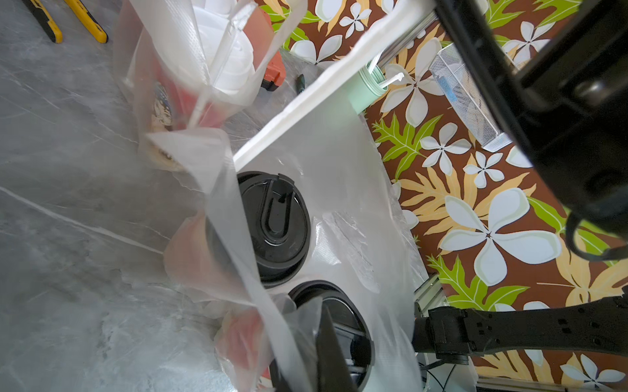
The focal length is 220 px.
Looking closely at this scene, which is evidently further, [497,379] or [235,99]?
[497,379]

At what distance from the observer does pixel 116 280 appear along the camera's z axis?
233mm

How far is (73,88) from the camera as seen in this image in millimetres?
267

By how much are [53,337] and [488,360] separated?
0.928 m

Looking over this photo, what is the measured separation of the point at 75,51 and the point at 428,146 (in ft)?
2.731

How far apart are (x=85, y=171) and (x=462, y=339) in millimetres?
597

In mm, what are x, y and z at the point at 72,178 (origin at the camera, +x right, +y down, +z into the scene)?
(-261, -18, 238)

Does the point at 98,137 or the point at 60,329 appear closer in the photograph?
the point at 60,329

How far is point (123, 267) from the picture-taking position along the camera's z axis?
0.241 metres

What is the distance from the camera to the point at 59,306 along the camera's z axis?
202 mm

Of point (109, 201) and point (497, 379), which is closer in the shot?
point (109, 201)

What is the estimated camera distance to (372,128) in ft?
2.933

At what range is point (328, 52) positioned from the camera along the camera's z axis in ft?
2.416

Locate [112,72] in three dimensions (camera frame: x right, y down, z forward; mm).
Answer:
(-278, -160, 303)

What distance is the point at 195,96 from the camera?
183 millimetres

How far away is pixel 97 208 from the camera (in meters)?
0.243

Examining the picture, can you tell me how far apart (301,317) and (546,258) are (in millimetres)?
760
